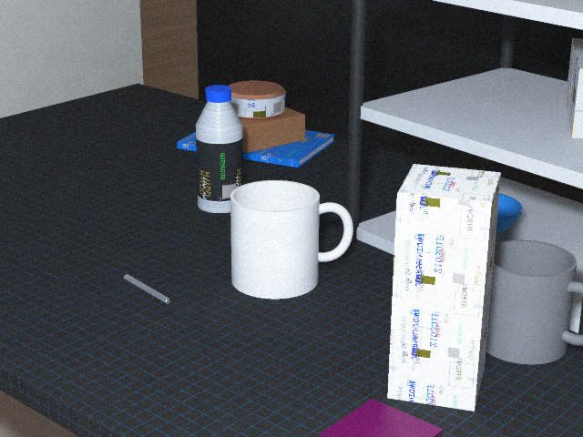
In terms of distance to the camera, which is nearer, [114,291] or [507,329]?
[507,329]

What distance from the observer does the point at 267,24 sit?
181.8 cm

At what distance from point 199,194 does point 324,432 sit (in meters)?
0.503

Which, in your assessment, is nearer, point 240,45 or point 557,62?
point 557,62

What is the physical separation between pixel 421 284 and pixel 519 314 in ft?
0.434

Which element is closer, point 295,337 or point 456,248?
point 456,248

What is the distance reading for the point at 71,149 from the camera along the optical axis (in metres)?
1.507

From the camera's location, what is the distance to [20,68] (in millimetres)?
1648

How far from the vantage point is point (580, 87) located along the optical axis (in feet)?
3.431

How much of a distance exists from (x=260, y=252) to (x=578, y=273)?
1.072 feet

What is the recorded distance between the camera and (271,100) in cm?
147.4

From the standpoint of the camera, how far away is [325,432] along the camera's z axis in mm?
858

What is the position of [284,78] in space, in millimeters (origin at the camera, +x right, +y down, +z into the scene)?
(-11, -235, 1827)

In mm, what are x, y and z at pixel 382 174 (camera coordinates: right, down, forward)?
(119, -58, 1423)

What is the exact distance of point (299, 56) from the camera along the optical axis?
1792 millimetres

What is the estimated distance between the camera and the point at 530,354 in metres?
0.961

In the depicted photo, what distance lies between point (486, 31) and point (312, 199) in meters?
0.562

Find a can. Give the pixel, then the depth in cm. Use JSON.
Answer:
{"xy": [258, 99], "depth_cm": 146.6}

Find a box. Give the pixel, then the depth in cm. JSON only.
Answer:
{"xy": [442, 285], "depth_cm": 85.8}
